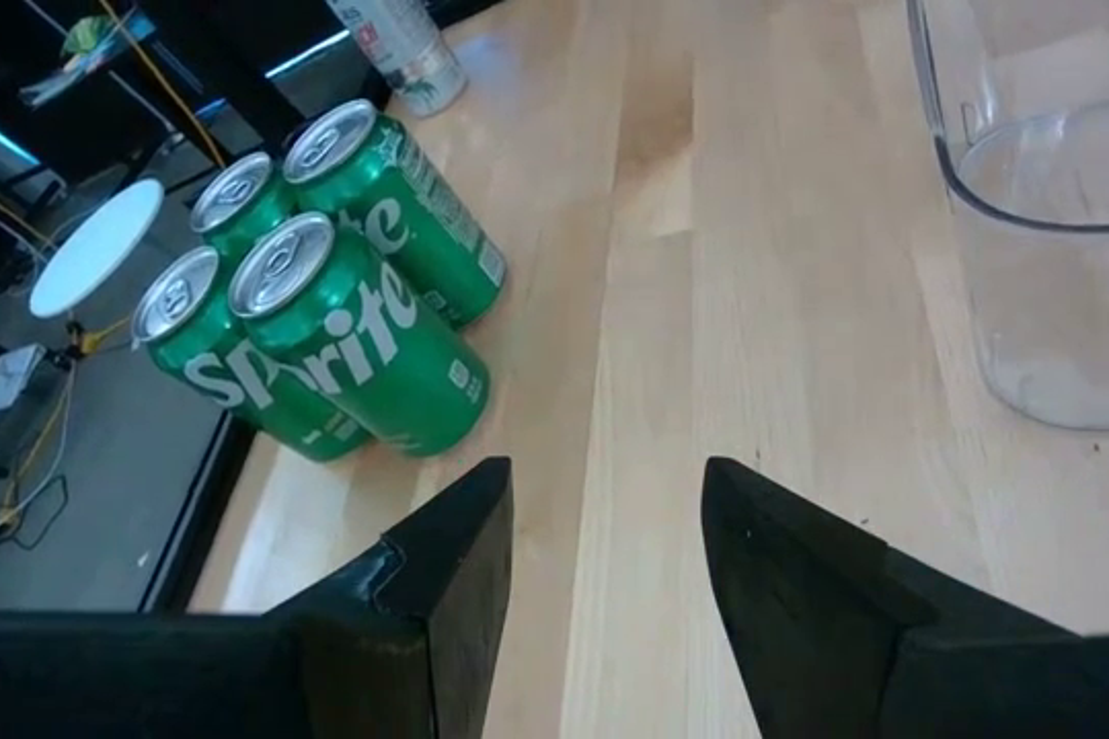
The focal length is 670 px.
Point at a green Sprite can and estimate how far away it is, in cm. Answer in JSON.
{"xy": [187, 329], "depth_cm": 29.4}
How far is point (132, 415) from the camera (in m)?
2.616
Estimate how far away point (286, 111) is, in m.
2.238
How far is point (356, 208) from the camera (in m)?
0.309
